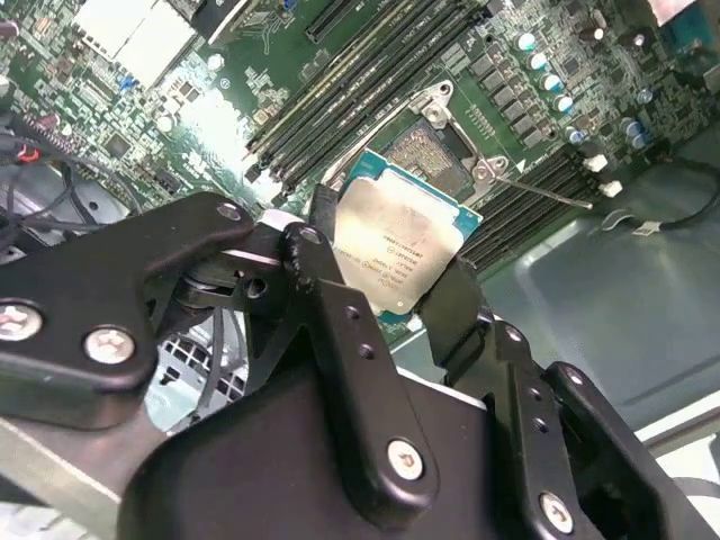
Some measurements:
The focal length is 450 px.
[request] Am I right that the cpu located at (399, 254) is closer to the camera than the spot at (236, 138), or not? Reply YES or NO.
[reply] YES
[request] How far away from the viewer does the spot at (440, 51) sit?
[reply] 233 mm
[request] Report the depth value at the spot at (57, 469).
[reply] 54 mm
